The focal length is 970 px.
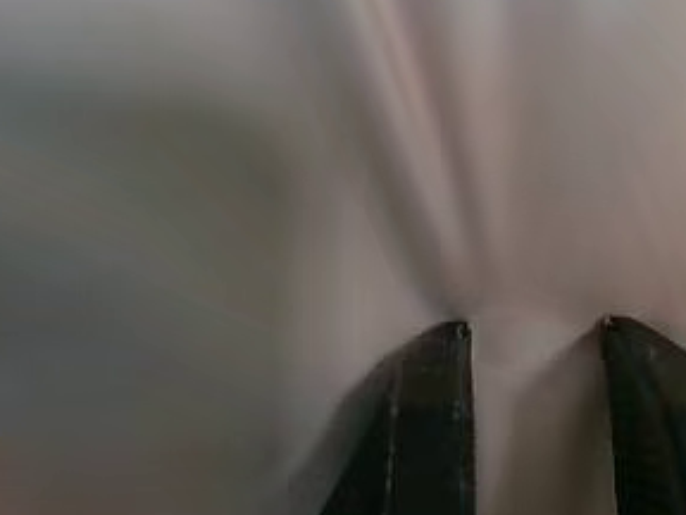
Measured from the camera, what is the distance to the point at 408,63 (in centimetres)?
9.1

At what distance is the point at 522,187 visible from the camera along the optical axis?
9.8 cm

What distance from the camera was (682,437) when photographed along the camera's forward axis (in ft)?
0.257

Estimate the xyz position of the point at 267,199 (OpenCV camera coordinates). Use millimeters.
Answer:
(-7, -6, 95)

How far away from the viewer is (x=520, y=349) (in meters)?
0.103

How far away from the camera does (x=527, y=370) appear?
10.3 cm

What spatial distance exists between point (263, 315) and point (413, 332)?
1.6cm

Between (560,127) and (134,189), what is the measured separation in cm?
4.2

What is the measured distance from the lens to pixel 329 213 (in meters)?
0.096

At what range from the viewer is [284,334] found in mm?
100

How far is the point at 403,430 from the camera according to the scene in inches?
3.28

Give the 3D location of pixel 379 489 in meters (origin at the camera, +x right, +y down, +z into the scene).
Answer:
(0.003, 0.019, 0.079)

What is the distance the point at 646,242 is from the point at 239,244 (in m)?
0.043

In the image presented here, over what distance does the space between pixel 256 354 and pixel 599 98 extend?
4.4 cm

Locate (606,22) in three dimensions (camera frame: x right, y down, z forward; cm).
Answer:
(2.6, -2.3, 9.4)

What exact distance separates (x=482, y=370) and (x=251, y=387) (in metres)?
0.024

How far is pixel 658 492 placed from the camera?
3.13 inches

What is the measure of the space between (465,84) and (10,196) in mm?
43
